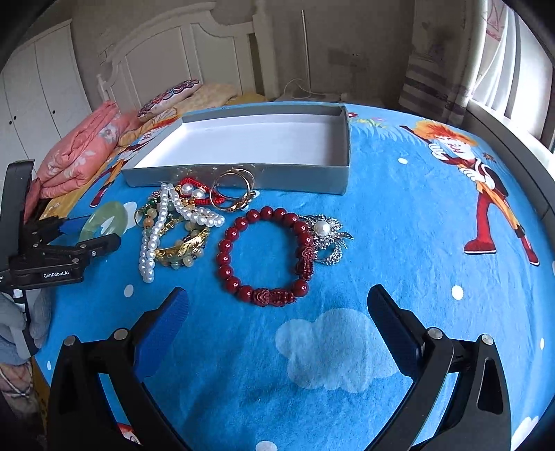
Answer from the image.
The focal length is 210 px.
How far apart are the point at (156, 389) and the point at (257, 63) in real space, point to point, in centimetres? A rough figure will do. Around 123 centimetres, point to point.
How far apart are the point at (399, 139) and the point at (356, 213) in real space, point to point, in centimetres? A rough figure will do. Around 18 centimetres, point to point.
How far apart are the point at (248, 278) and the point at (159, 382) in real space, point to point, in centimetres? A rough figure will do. Around 10 centimetres, point to point.
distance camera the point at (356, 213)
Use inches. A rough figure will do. I'd estimate 7 inches.
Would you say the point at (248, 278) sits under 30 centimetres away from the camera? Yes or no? yes
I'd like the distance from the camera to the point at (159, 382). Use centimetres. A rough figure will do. Roughly 10 centimetres from the viewpoint.
